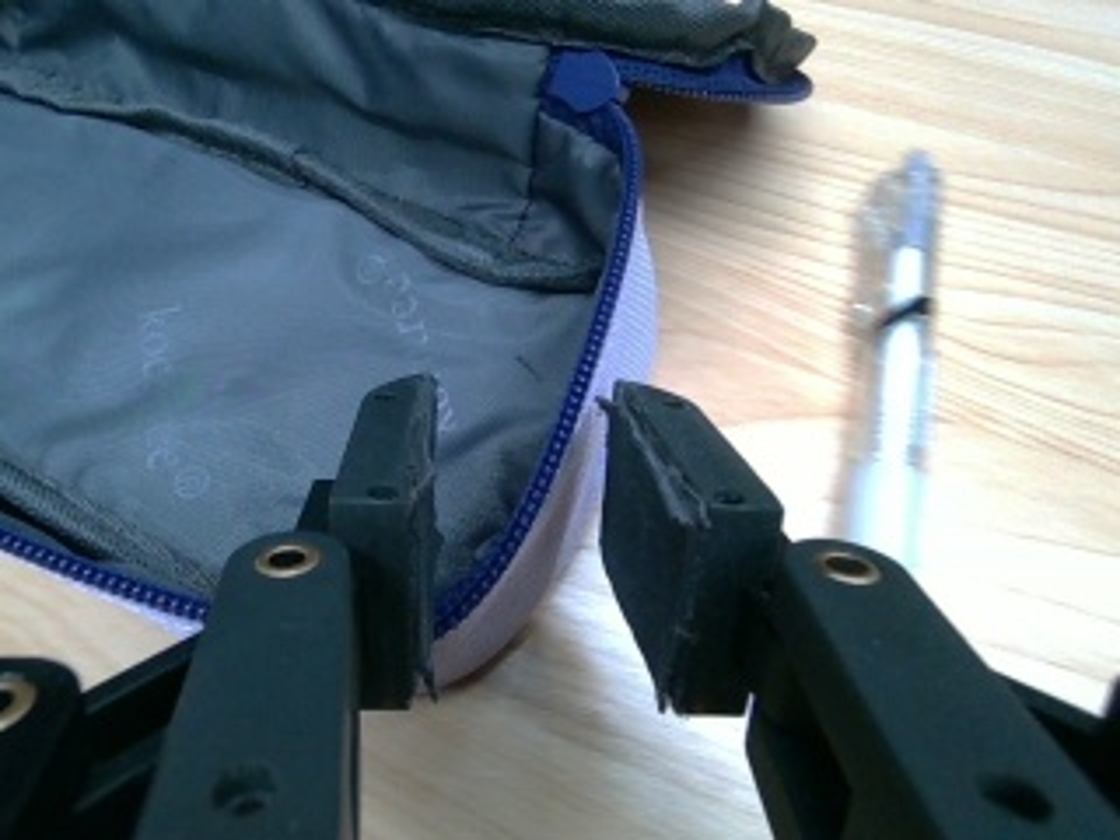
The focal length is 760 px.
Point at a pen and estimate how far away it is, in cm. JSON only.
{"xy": [897, 306], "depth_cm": 15.8}
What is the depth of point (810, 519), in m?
0.132
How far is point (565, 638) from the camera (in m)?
0.121
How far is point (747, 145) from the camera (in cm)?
18.6
